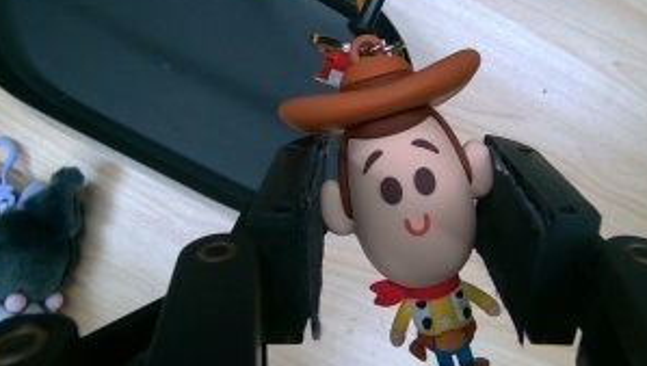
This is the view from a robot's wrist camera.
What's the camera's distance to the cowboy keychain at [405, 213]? 8.8 cm
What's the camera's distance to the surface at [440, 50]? 30.6 cm
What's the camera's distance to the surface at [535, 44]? 30.2 cm
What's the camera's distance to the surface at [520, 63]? 30.4 cm
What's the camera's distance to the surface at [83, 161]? 32.8 cm
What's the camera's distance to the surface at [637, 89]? 30.1 cm
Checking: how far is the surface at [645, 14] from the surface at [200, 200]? 32.9 cm
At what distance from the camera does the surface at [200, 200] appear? 32.6 cm
